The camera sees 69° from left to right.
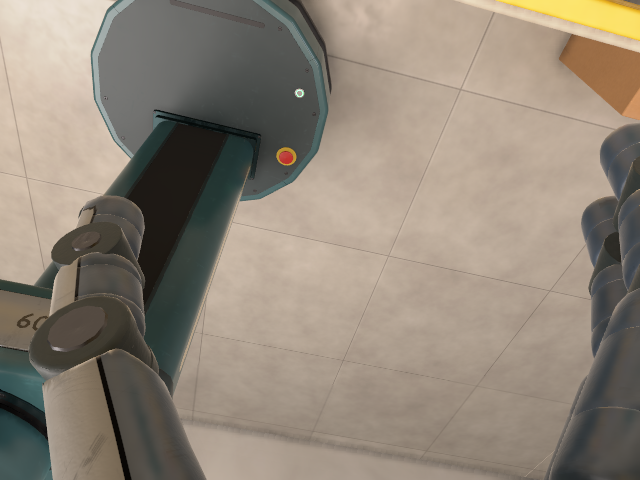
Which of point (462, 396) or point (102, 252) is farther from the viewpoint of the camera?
point (462, 396)

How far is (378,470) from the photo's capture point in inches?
92.24

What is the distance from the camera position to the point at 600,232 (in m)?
0.11

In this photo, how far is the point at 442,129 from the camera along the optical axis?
129.4 centimetres

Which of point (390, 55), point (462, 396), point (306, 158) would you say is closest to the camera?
point (306, 158)

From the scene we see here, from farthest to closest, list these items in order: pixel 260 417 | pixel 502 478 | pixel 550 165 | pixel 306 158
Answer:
pixel 502 478, pixel 260 417, pixel 550 165, pixel 306 158

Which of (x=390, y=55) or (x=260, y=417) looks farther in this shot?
(x=260, y=417)

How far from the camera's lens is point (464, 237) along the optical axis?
4.997ft

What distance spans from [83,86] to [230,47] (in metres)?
0.57

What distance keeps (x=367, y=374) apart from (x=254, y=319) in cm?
56.9

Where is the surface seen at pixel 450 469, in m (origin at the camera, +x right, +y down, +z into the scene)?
(0.688, 1.210, 2.437)

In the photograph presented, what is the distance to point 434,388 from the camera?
2.05 metres

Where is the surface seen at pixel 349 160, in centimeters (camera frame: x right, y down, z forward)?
(8.7, -23.5, 136.9)

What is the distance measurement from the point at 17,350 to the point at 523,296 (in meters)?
1.65

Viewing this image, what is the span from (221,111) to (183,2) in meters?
0.23

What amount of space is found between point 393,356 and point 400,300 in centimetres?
33.1

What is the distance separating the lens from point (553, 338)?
1.80 metres

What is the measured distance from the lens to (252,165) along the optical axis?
3.606 feet

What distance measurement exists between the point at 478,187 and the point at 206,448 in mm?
1760

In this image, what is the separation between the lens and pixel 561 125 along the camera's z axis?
4.162 ft

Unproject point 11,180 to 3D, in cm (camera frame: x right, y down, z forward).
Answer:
(-98.6, -19.0, 147.7)

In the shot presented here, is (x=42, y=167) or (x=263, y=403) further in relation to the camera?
(x=263, y=403)

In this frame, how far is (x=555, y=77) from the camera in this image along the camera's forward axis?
1190 mm
